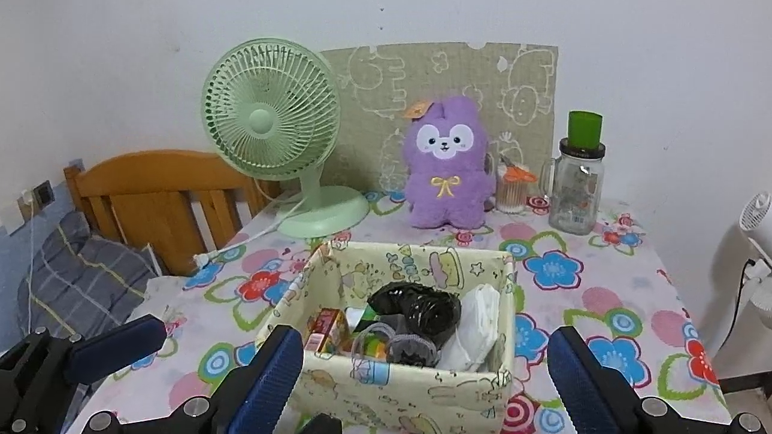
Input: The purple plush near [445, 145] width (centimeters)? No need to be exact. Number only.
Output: 12
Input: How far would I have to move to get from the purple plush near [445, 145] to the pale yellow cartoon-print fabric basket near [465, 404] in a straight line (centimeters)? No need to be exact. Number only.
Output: 41
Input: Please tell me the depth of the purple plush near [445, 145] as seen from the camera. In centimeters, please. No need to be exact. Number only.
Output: 56
